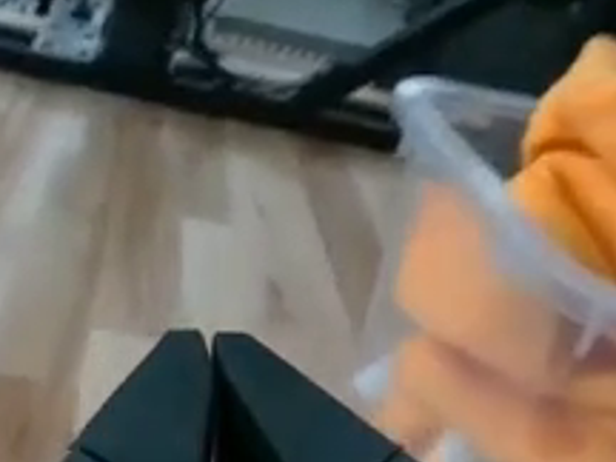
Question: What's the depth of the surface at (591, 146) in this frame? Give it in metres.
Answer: The depth is 0.304 metres.

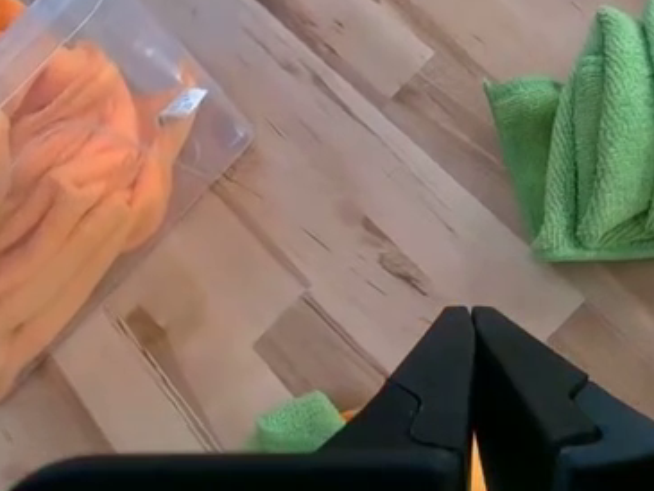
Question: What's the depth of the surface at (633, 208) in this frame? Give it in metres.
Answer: The depth is 0.216 metres.

